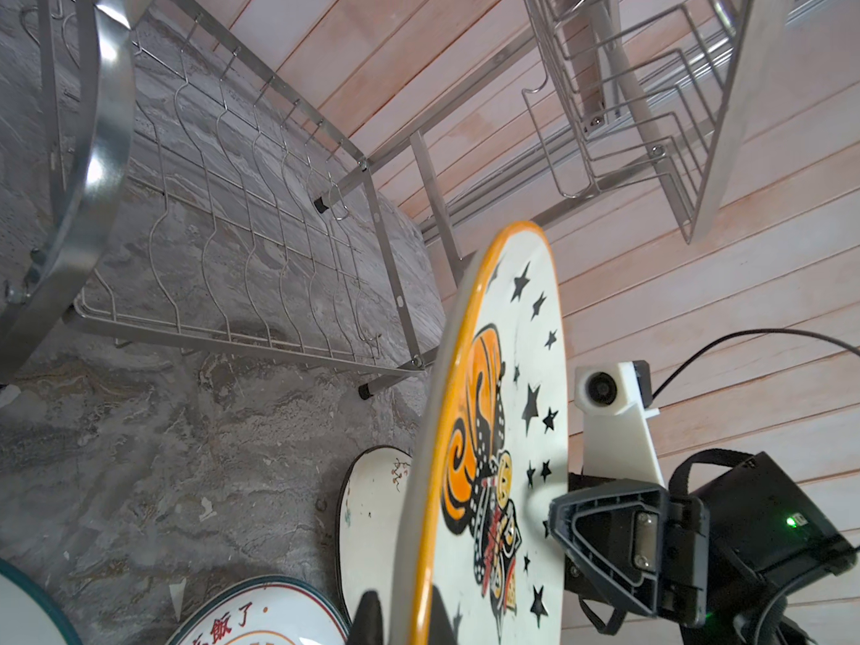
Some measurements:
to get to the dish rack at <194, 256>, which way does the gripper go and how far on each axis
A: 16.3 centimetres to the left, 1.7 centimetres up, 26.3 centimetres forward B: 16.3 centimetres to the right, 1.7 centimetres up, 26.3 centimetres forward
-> A: 16.3 centimetres to the left, 1.7 centimetres up, 26.3 centimetres forward
